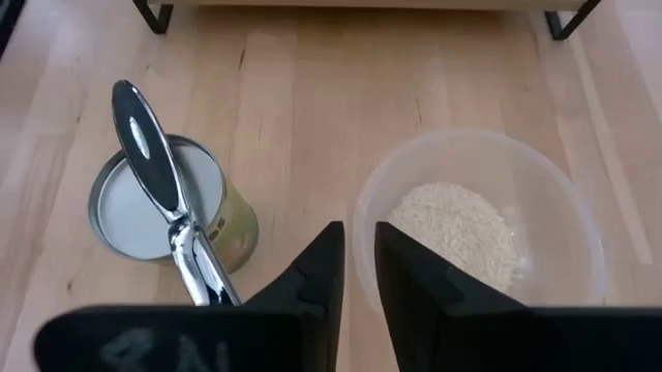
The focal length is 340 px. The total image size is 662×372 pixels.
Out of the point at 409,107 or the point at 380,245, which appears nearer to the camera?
the point at 380,245

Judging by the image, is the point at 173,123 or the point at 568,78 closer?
the point at 173,123

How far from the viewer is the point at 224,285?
0.459ft

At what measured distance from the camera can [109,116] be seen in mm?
293

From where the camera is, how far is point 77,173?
274mm

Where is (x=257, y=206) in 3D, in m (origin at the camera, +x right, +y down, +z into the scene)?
(-0.060, 0.016, 0.266)

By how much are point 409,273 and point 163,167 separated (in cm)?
13.3

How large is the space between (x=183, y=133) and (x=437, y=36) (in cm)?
25.8

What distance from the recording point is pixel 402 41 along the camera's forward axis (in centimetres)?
32.7

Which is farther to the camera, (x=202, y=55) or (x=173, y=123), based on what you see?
(x=202, y=55)

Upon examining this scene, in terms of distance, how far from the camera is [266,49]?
0.321m

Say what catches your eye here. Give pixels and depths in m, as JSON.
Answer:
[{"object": "spoon", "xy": [166, 196], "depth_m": 0.154}]

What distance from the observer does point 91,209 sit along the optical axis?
6.29 inches

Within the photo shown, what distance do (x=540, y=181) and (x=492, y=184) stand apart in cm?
3.2

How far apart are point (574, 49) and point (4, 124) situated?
0.533 m

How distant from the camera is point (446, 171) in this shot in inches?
10.07

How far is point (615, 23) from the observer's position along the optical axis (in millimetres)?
338

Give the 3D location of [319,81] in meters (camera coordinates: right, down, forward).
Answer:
(-0.012, -0.097, 0.309)
